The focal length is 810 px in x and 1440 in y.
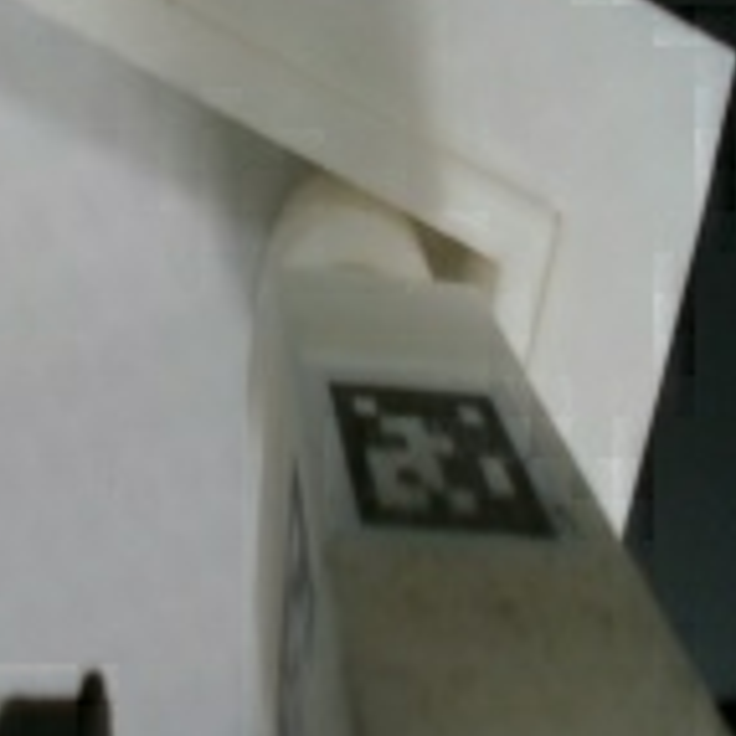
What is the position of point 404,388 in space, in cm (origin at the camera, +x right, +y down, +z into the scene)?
(0.4, 0.1, 9.6)

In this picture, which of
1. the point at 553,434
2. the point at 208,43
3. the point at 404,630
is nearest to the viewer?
the point at 404,630

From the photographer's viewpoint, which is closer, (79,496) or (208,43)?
(208,43)

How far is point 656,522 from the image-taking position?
0.546ft

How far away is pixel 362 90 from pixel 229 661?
0.078 meters

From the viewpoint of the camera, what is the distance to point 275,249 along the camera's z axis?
5.53 inches

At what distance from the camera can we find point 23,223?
148 millimetres

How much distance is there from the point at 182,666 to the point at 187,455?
26mm

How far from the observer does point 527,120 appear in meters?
0.122

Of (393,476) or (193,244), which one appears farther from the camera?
(193,244)

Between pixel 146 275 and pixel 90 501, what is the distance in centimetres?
2.9

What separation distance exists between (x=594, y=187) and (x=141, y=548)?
94 millimetres

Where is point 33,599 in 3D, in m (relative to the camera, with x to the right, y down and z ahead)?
(-0.067, 0.026, 0.162)

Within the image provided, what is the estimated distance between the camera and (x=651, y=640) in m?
0.068

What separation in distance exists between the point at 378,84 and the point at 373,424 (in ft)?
0.135

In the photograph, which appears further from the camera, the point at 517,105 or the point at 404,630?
the point at 517,105

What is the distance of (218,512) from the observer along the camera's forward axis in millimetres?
160

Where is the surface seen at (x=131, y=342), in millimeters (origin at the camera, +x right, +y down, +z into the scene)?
(-45, -3, 153)

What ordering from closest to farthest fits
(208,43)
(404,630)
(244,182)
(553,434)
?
(404,630) → (553,434) → (208,43) → (244,182)

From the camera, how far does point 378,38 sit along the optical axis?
119mm

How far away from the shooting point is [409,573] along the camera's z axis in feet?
0.240

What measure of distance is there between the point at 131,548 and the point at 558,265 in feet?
0.291

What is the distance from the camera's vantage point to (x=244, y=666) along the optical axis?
0.166 meters
